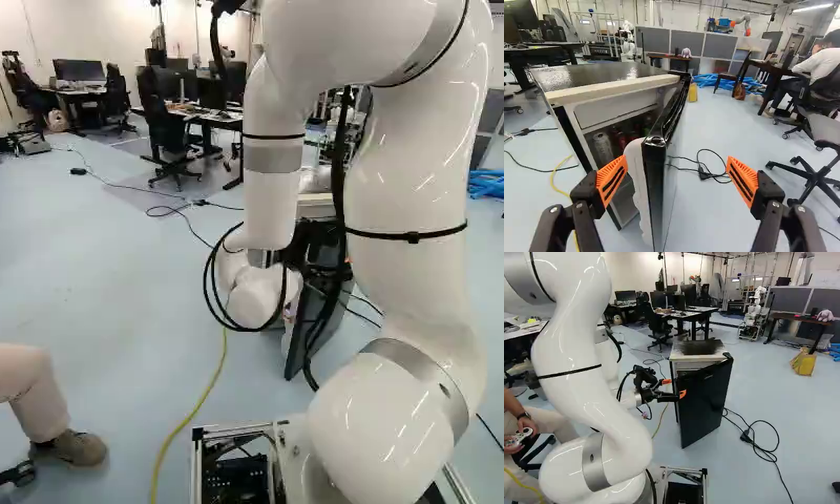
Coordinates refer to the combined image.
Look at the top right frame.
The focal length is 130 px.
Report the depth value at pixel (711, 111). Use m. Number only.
2.19
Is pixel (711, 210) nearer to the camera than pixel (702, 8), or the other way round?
pixel (711, 210)
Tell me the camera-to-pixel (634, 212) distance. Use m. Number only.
0.70
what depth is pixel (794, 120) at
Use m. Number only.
1.96
